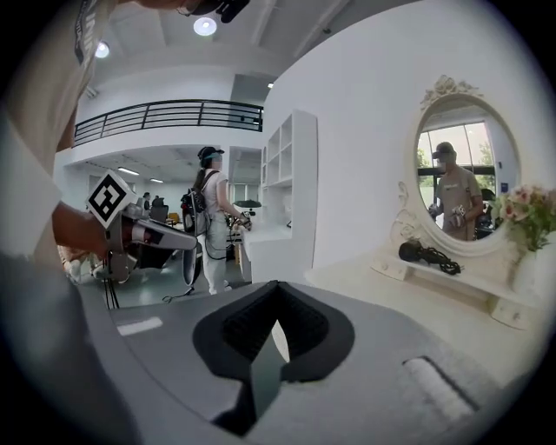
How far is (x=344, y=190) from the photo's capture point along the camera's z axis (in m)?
0.832

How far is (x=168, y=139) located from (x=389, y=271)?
146.60 inches

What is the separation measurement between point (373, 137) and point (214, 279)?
1707mm

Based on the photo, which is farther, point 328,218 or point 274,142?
point 274,142

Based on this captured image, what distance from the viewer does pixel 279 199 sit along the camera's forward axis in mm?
1670

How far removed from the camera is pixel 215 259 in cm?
116.1

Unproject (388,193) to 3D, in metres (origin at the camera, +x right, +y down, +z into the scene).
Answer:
(0.548, -0.125, 0.541)

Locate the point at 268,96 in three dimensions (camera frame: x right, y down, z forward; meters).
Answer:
(-0.243, -2.741, 2.346)

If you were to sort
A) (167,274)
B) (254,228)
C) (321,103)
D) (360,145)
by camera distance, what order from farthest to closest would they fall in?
(167,274) → (254,228) → (321,103) → (360,145)

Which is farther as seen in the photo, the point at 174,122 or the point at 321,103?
the point at 174,122

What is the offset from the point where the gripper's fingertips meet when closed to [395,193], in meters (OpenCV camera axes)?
(0.568, -0.173, 0.399)

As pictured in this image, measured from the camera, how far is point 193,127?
2.187 m

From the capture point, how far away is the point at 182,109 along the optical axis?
2.039 metres

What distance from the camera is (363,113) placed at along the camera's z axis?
59.3 cm

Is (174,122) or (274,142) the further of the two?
(174,122)

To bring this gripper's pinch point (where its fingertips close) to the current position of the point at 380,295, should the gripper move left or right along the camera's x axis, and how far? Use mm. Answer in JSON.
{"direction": "right", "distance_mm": 350}

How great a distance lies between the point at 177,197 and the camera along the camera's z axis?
4071 mm

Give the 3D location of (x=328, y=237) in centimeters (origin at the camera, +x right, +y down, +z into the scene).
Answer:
(39.5, 15.2, 99.8)

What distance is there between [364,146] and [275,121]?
1.858m

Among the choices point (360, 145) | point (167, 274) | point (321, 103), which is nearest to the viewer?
point (360, 145)

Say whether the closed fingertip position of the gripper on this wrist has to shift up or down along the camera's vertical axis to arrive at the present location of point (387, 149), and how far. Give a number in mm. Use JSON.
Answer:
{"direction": "up", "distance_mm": 408}

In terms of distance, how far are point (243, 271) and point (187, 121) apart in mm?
3253

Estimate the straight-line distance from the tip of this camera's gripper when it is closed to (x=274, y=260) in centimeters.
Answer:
97.1

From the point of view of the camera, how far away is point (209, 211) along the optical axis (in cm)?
108.3

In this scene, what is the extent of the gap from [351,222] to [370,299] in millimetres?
538

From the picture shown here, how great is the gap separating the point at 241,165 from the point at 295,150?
3.484 meters

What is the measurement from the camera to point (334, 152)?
88.1 centimetres
